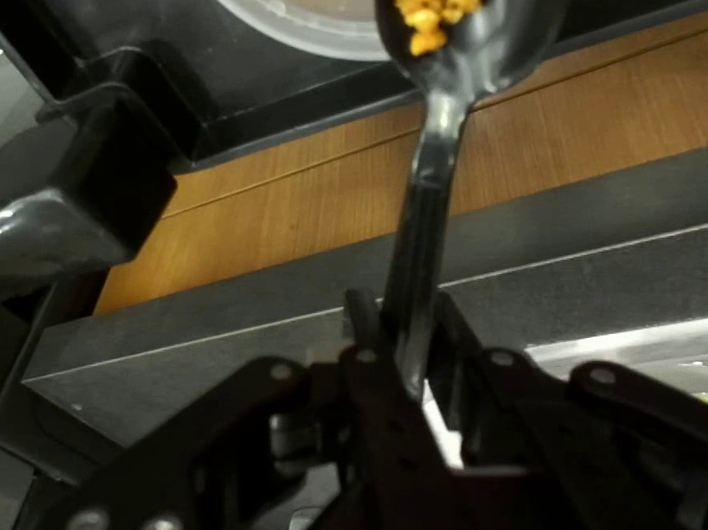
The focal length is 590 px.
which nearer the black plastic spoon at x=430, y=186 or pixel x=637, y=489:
pixel x=637, y=489
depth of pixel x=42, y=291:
376 mm
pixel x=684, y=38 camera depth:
324 mm
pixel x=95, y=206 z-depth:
181 mm
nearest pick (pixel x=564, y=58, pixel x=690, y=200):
pixel x=690, y=200
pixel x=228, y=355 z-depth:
297 mm
